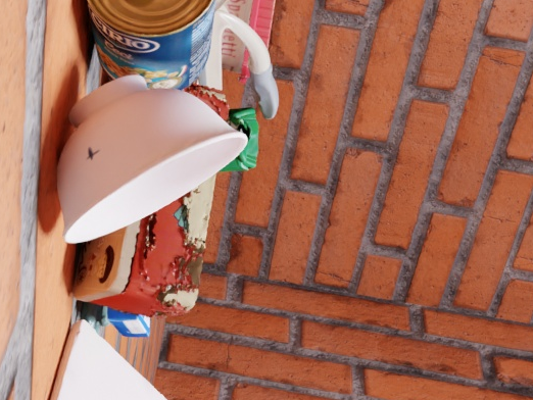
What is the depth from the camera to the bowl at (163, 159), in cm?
53.7
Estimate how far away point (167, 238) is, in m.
0.645
